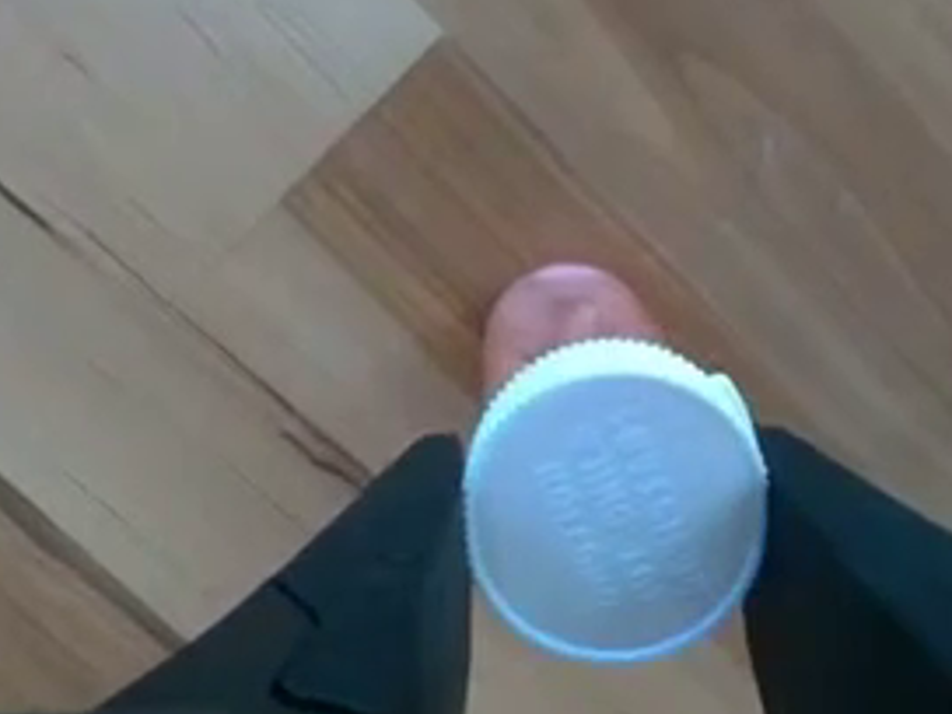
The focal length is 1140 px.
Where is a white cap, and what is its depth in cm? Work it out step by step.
Position in the image: (614, 474)
Opposite edges: (616, 341), (616, 659)
Size in pixels = 659 - 341 = 318 px
Physical size ≈ 2.6 cm
Distance = focal length · physical size / size in pixels = 1140 · 2.6 / 318 = 9.3 cm
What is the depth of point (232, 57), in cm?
14.8
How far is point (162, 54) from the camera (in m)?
0.148
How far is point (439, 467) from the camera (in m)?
0.096
